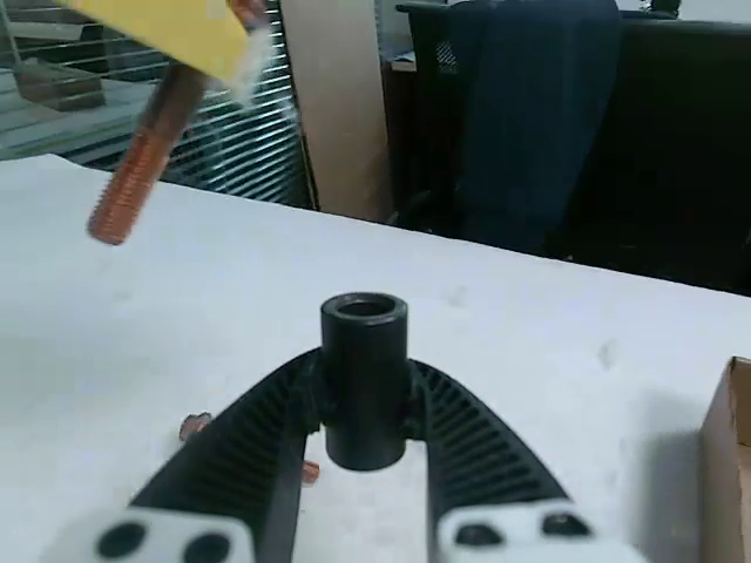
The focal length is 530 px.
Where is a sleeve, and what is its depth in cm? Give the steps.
Position in the image: (364, 351)
Edge pixels: (365, 292), (365, 470)
Size in the image = 470 − 292 = 178 px
Actual size ≈ 4.2 cm
Distance from the camera = focal length × actual size ÷ size in the image = 530 × 4.2 ÷ 178 = 12.5 cm
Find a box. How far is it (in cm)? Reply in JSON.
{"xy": [733, 469], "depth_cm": 20.6}
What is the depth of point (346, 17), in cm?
109.6
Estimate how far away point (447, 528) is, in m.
0.08
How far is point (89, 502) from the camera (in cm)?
23.6
